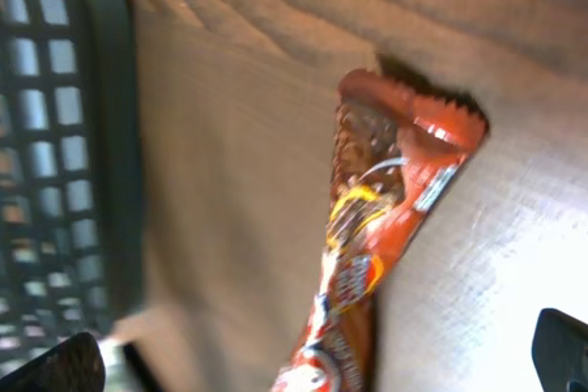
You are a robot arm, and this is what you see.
Query: To centre the grey lattice basket at column 4, row 124 in the next shot, should the wrist yaw left or right?
Result: left
Query: Which vertical edge of the frame is not the closest one to the grey lattice basket at column 4, row 124, left or right?
Result: right
Query: If arms enter from the left and right edges of the photo and the nearer arm always does the grasp, should the right arm take the red chocolate snack packet at column 408, row 137?
Result: yes
Query: Suppose two grippers wait at opposite side edges of the image. Which one, right or left, has the shorter reach to the red chocolate snack packet at column 408, row 137?
Result: right
